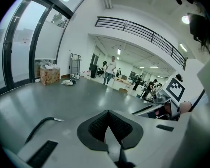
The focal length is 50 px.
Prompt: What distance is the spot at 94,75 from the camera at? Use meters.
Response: approx. 4.22m

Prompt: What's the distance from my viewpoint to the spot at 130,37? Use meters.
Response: approx. 1.84m

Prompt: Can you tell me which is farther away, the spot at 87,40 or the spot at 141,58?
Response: the spot at 141,58

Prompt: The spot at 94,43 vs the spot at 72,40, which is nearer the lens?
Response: the spot at 72,40

